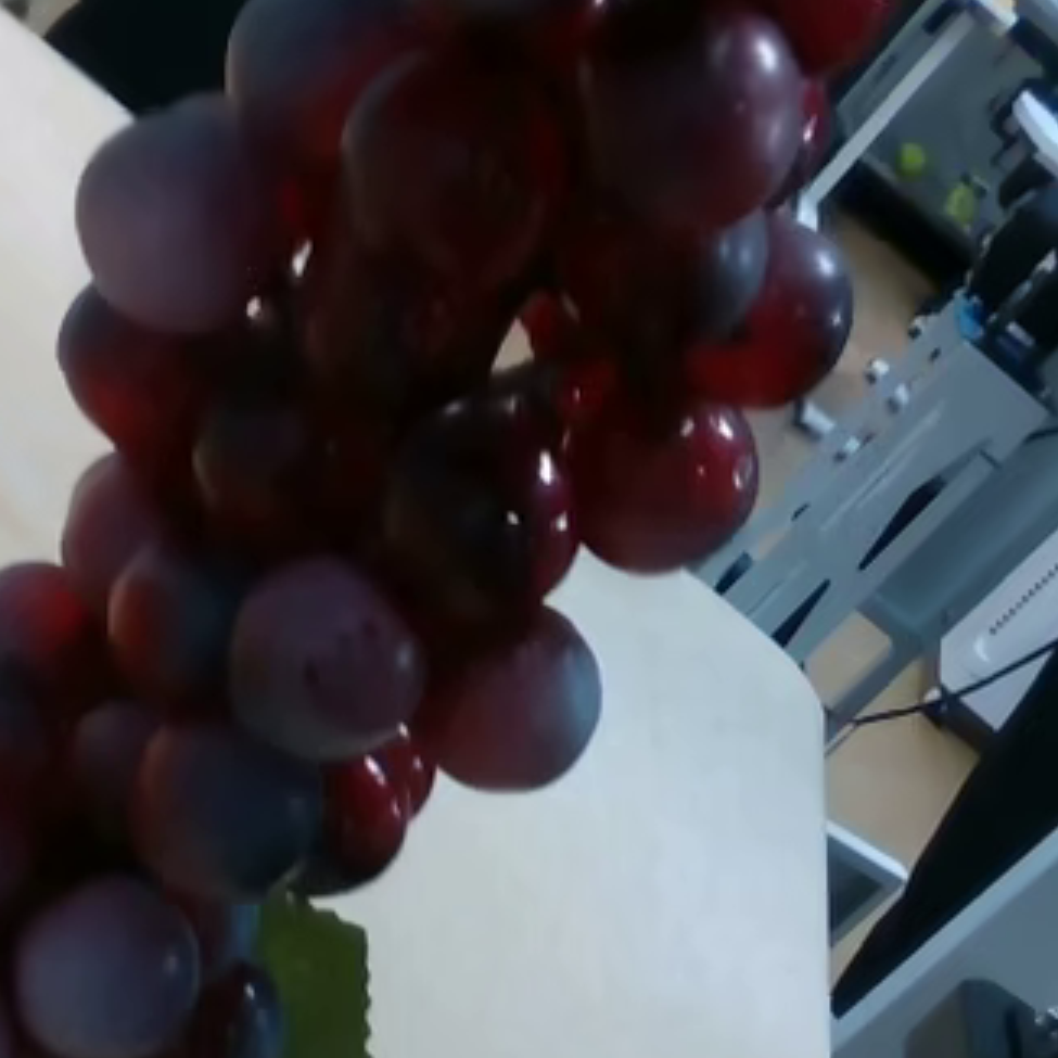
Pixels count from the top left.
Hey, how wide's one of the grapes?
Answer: 17 mm
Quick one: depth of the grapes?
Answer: 165 mm
